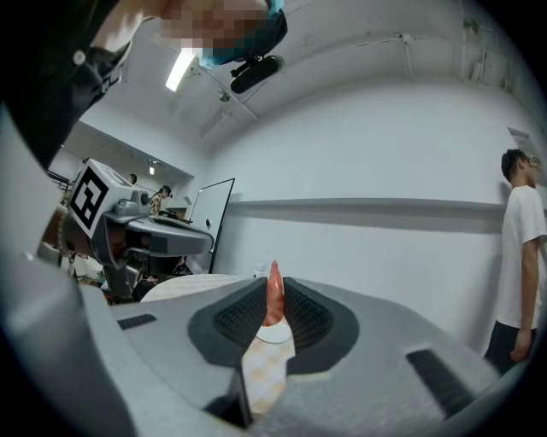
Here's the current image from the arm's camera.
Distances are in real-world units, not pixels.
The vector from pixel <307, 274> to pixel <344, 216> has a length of 0.532 meters.
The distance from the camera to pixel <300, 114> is 1.309 meters.
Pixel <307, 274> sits 0.956 meters from the camera.
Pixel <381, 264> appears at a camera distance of 0.657 meters.
